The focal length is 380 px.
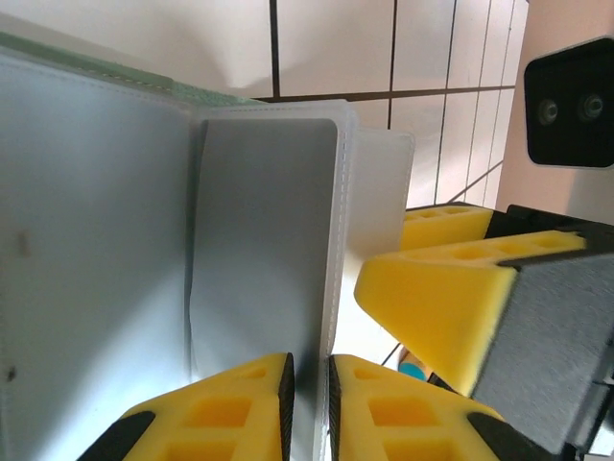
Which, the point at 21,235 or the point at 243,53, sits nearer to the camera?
the point at 21,235

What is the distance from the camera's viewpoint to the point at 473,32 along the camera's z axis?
316 mm

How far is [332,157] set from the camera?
0.08 meters

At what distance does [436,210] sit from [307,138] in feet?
0.30

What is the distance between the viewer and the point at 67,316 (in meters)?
0.09

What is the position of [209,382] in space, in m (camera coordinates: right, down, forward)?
(-0.019, 0.030, 0.075)

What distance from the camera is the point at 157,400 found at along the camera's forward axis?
6.8cm

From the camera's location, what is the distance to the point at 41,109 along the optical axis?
79 mm

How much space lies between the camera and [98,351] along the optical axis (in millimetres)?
97

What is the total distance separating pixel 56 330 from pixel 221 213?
0.05 metres

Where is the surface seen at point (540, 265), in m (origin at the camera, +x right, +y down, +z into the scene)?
(0.056, 0.008, 0.090)

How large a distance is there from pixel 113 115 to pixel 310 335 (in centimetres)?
7.0

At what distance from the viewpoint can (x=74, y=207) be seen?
0.09 m

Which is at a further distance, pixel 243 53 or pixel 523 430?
pixel 243 53

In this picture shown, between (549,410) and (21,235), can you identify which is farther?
(549,410)

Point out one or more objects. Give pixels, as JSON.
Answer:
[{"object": "whitish leaf", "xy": [382, 191]}, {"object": "clear sleeve", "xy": [338, 240]}]

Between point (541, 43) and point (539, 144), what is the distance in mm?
486

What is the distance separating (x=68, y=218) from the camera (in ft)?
0.28
